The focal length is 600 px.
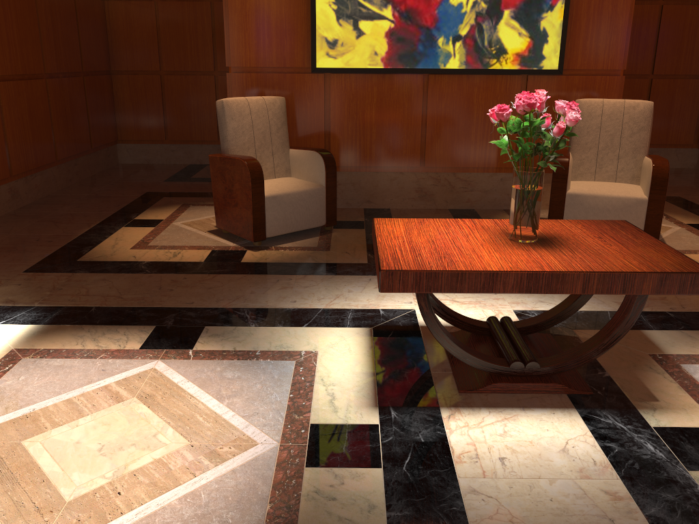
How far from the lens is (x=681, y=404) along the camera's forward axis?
2.27 m

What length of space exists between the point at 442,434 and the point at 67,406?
4.48 ft

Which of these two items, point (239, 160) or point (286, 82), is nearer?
point (239, 160)

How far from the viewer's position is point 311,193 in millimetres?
4312

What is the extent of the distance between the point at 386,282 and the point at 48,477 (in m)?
1.23

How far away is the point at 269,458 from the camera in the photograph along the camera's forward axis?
6.39ft

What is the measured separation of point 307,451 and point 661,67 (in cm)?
675

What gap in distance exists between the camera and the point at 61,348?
2665 millimetres

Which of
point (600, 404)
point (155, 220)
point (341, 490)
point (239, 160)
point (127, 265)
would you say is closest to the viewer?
point (341, 490)

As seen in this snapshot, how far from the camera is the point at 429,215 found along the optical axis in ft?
16.4

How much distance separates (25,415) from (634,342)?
100 inches

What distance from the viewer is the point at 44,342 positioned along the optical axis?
2728 millimetres

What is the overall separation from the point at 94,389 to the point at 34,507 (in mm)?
652

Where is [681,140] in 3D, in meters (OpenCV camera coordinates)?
(3.95, -1.15, 7.19)

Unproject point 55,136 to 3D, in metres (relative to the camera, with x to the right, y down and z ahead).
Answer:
(-2.77, -0.96, 5.70)

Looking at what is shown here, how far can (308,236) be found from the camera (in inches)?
173

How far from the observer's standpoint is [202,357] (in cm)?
260

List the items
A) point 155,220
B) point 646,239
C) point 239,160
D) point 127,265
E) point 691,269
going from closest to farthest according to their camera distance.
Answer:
point 691,269 → point 646,239 → point 127,265 → point 239,160 → point 155,220

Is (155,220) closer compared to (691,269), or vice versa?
(691,269)

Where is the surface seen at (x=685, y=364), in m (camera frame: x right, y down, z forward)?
(1.43, 0.54, 2.58)

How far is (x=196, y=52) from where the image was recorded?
6932 mm

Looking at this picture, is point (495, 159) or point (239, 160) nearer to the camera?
point (239, 160)

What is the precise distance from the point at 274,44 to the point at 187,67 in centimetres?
254
